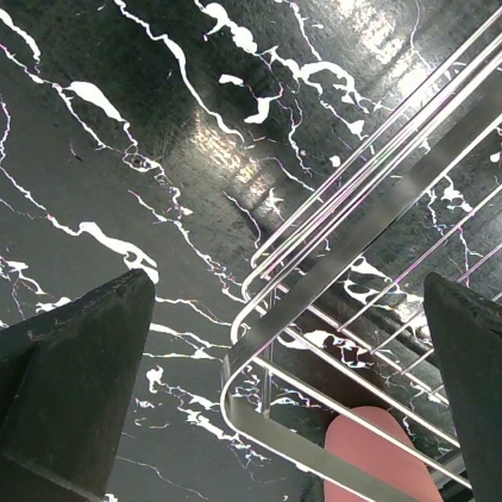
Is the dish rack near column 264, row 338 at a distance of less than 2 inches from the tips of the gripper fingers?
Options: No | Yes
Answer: Yes
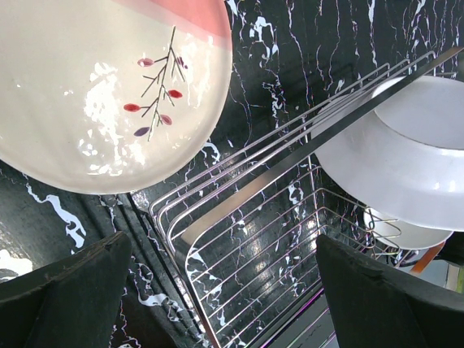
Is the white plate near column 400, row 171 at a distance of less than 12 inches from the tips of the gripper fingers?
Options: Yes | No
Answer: Yes
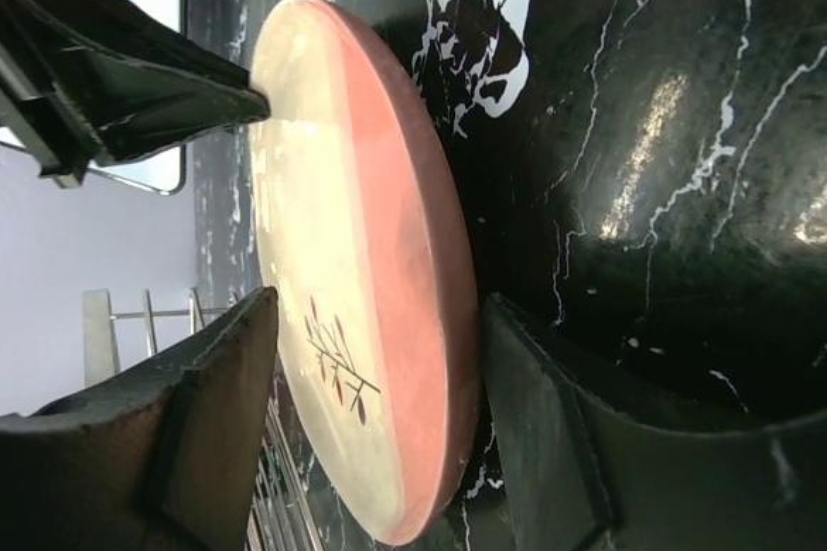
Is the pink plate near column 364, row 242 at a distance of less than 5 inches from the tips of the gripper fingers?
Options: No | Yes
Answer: Yes
